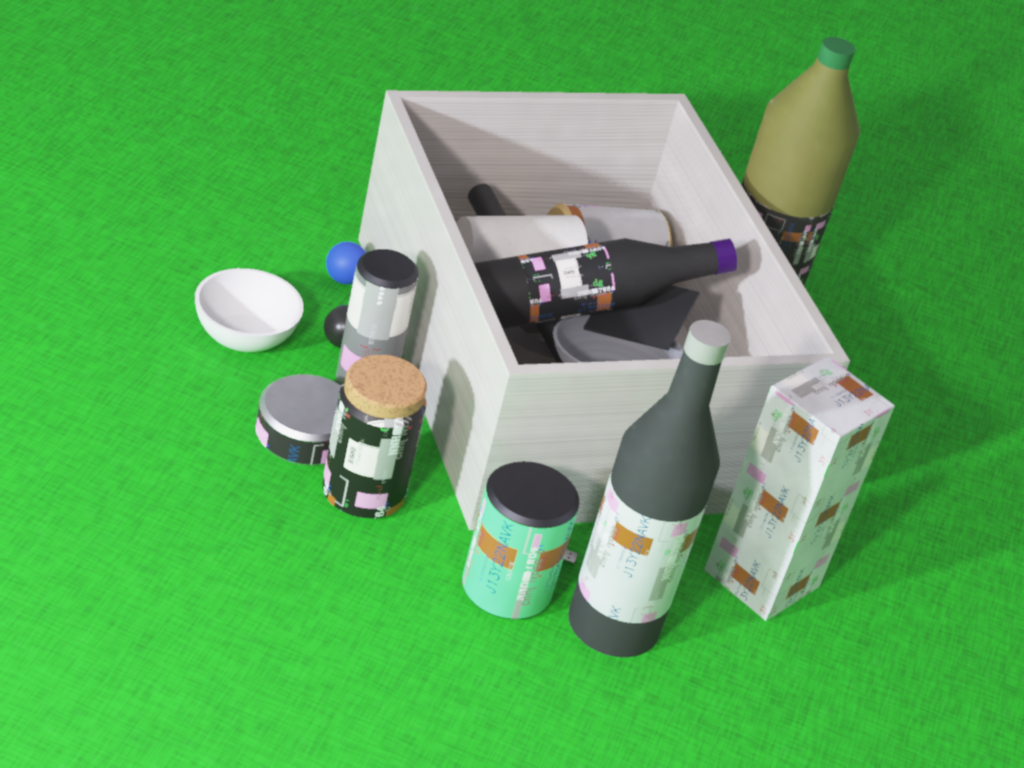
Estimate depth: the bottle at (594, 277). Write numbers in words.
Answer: One hundred seventy-four centimetres.
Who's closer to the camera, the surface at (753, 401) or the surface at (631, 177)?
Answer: The surface at (753, 401).
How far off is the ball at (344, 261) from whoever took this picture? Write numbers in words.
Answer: One hundred eighty-eight centimetres.
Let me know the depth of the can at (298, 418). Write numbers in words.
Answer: One hundred seventy centimetres.
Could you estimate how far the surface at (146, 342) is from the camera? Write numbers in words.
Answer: One hundred seventy-nine centimetres.
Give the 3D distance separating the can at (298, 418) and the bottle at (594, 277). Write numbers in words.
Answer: Twenty-eight centimetres.
